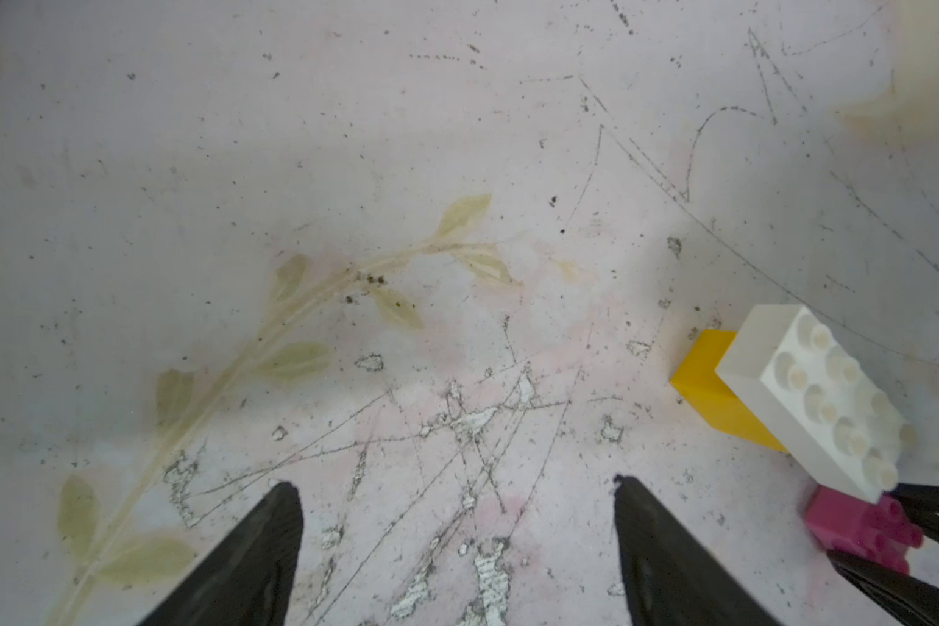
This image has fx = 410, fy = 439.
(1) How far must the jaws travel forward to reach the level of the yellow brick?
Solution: 8.0 cm
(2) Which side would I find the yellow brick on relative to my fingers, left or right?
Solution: Right
